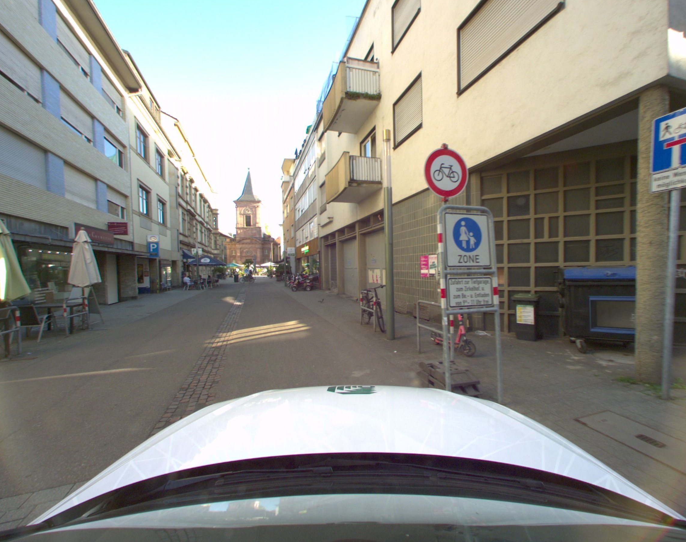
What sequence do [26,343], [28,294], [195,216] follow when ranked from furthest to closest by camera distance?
[195,216] → [26,343] → [28,294]

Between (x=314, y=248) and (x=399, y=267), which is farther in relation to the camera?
(x=314, y=248)

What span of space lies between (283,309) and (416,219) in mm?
6393

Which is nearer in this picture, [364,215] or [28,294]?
[28,294]

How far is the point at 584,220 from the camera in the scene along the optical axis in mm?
5750

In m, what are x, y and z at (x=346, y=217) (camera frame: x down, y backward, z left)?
(-2.70, -15.02, -0.17)

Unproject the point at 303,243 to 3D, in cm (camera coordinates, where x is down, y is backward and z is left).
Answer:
(-260, -2788, 373)

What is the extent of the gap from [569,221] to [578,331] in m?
2.31

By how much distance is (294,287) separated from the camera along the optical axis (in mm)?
21057

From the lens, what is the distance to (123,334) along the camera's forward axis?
759 cm

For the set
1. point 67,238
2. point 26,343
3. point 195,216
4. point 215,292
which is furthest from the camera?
point 195,216

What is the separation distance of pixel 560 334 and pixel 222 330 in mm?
8026

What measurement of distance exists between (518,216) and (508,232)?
0.37 metres

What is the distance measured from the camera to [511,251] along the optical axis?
6382mm

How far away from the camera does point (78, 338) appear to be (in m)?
7.16

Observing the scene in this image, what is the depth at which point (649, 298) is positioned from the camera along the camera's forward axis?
448 cm

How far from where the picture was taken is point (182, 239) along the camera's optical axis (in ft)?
100

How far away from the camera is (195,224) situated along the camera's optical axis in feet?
126

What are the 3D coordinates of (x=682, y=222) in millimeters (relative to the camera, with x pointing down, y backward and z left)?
(-846, -5099, -6006)

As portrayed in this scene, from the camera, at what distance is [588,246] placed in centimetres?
575

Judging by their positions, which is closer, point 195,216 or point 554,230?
point 554,230

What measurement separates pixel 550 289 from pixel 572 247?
925 mm

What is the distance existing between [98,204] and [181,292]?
1011cm
